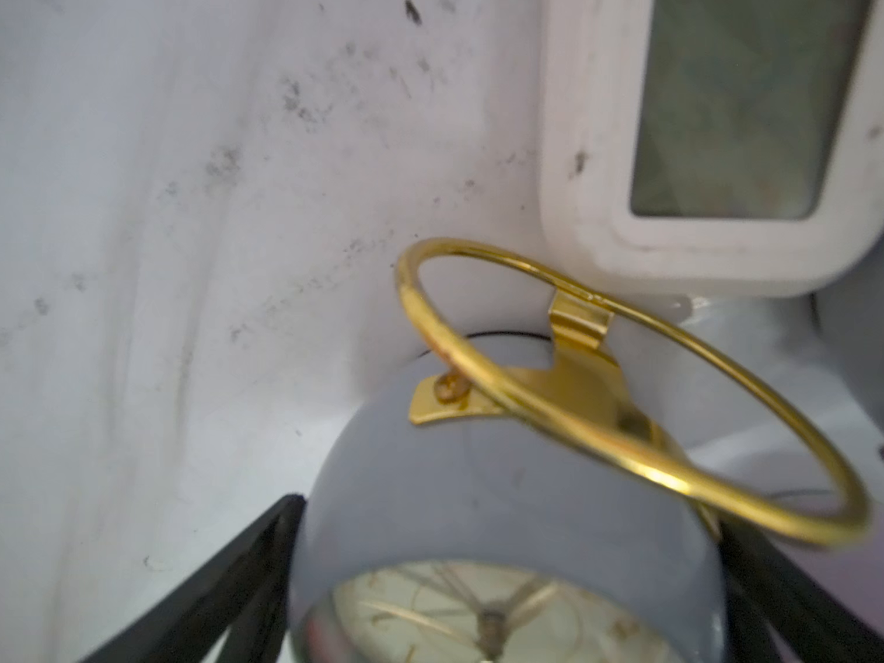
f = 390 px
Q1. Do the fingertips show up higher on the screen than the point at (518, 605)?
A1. yes

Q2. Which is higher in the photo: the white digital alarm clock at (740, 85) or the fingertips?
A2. the white digital alarm clock at (740, 85)

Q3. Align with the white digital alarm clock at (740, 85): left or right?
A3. right

